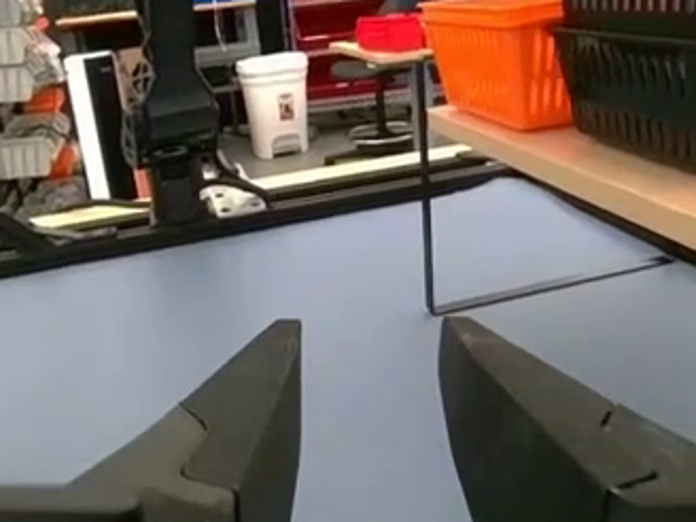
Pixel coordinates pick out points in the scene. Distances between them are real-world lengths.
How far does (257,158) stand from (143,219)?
9.801 feet

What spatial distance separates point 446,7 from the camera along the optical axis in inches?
15.14

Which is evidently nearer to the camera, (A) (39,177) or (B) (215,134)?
(B) (215,134)

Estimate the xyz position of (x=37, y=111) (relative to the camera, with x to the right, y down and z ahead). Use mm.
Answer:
(-1225, -588, 2591)

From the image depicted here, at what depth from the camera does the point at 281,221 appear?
66.9 cm

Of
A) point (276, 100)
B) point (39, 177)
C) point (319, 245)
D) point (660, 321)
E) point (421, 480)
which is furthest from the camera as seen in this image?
point (276, 100)

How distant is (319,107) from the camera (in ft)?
12.306

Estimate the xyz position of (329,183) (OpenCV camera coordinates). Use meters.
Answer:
(-0.020, -0.082, 0.719)

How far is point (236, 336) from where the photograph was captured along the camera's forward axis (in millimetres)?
479

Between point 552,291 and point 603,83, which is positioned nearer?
point 603,83

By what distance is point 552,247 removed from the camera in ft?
1.892

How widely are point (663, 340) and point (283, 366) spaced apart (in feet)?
1.334

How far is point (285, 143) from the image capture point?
361.3cm

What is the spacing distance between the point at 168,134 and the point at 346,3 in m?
3.286

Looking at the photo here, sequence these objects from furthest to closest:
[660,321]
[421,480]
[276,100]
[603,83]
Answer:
1. [276,100]
2. [660,321]
3. [421,480]
4. [603,83]

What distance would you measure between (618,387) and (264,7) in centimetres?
363.1

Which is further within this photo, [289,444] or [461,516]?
[461,516]

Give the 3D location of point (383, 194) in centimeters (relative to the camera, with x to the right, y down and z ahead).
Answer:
(3.4, -6.8, 69.6)

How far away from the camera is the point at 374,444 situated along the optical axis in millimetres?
367

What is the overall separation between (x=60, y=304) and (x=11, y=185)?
7.455 ft

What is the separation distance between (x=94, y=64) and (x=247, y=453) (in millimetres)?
2343

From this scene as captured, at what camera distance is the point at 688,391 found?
0.389 meters

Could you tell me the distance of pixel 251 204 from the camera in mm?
678
